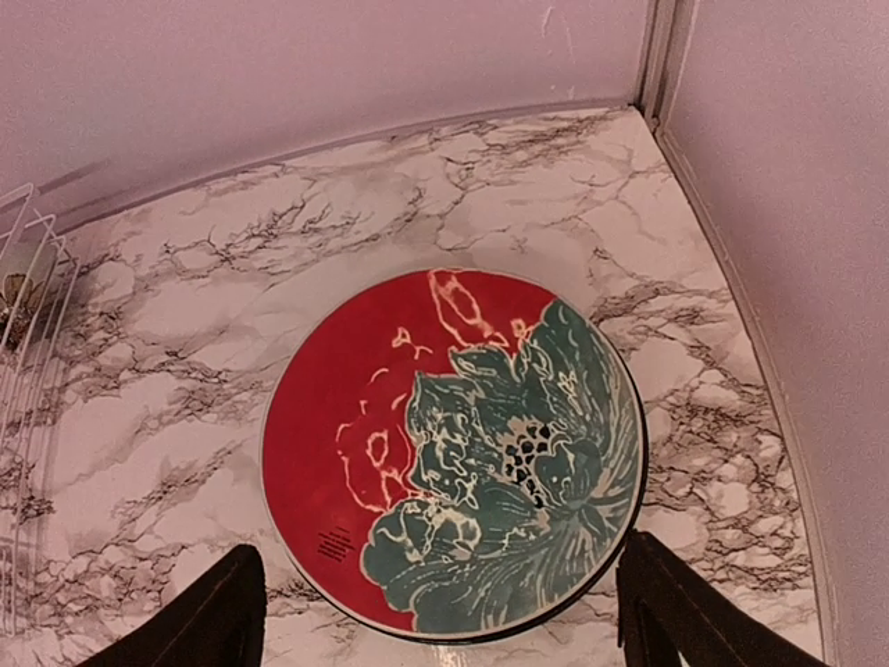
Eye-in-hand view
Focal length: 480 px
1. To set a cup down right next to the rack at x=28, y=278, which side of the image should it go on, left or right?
Left.
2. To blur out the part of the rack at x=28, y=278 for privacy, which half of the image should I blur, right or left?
Left.
